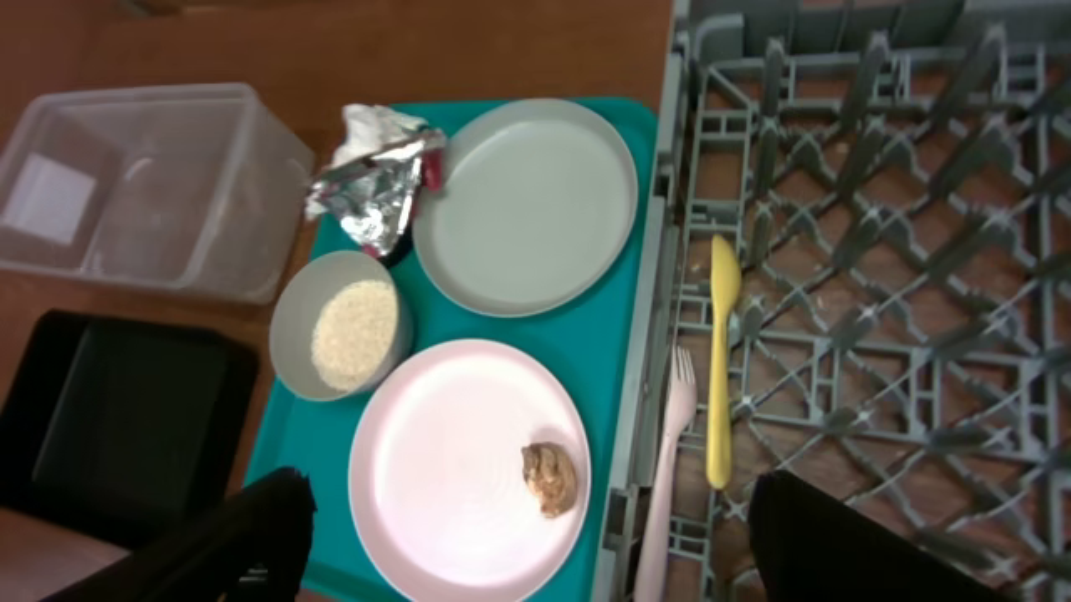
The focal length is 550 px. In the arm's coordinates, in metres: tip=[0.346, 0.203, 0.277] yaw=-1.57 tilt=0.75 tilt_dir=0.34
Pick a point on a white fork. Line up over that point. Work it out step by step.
White fork: pixel (681, 375)
Going straight down, the gripper lands at: (654, 462)
Gap right in the picture ≈ 0.018 m
Gap up in the picture ≈ 0.053 m
Picture right, in the arm's axes = (cos(yaw), sin(yaw)) = (cos(-1.57), sin(-1.57)) = (0.001, -1.000)
Picture up, in the arm's axes = (-sin(yaw), cos(yaw)) = (1.000, 0.001)
Move = gap right × picture right + gap up × picture up = 0.018 × (0.001, -1.000) + 0.053 × (1.000, 0.001) = (0.053, -0.018) m
Target = tip + move = (0.346, 0.203) + (0.053, -0.018) = (0.399, 0.185) m
Distance to move = √(0.053² + (-0.018)²) = 0.056 m
Lined up already (within 0.02 m)? 0.056 ≥ 0.02, so no
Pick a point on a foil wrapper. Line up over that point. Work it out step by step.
Foil wrapper: pixel (362, 191)
Going straight down, the gripper lands at: (654, 462)
Gap right in the picture ≈ -0.231 m
Gap up in the picture ≈ 0.216 m
Picture right, in the arm's axes = (cos(yaw), sin(yaw)) = (cos(-1.57), sin(-1.57)) = (0.001, -1.000)
Picture up, in the arm's axes = (-sin(yaw), cos(yaw)) = (1.000, 0.001)
Move = gap right × picture right + gap up × picture up = -0.231 × (0.001, -1.000) + 0.216 × (1.000, 0.001) = (0.216, 0.231) m
Target = tip + move = (0.346, 0.203) + (0.216, 0.231) = (0.562, 0.434) m
Distance to move = √(0.216² + 0.231²) = 0.316 m
Lined up already (within 0.02 m)? 0.316 ≥ 0.02, so no
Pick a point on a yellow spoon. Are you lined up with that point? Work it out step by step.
Yellow spoon: pixel (723, 256)
Going straight down, the gripper lands at: (654, 462)
Gap right in the picture ≈ 0.050 m
Gap up in the picture ≈ 0.127 m
Picture right, in the arm's axes = (cos(yaw), sin(yaw)) = (cos(-1.57), sin(-1.57)) = (0.001, -1.000)
Picture up, in the arm's axes = (-sin(yaw), cos(yaw)) = (1.000, 0.001)
Move = gap right × picture right + gap up × picture up = 0.050 × (0.001, -1.000) + 0.127 × (1.000, 0.001) = (0.127, -0.050) m
Target = tip + move = (0.346, 0.203) + (0.127, -0.050) = (0.473, 0.153) m
Distance to move = √(0.127² + (-0.050)²) = 0.136 m
Lined up (within 0.02 m)? 0.136 ≥ 0.02, so no
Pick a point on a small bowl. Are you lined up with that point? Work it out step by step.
Small bowl: pixel (343, 268)
Going straight down, the gripper lands at: (654, 462)
Gap right in the picture ≈ -0.246 m
Gap up in the picture ≈ 0.151 m
Picture right, in the arm's axes = (cos(yaw), sin(yaw)) = (cos(-1.57), sin(-1.57)) = (0.001, -1.000)
Picture up, in the arm's axes = (-sin(yaw), cos(yaw)) = (1.000, 0.001)
Move = gap right × picture right + gap up × picture up = -0.246 × (0.001, -1.000) + 0.151 × (1.000, 0.001) = (0.151, 0.246) m
Target = tip + move = (0.346, 0.203) + (0.151, 0.246) = (0.497, 0.449) m
Distance to move = √(0.151² + 0.246²) = 0.289 m
Lined up (within 0.02 m)? 0.289 ≥ 0.02, so no
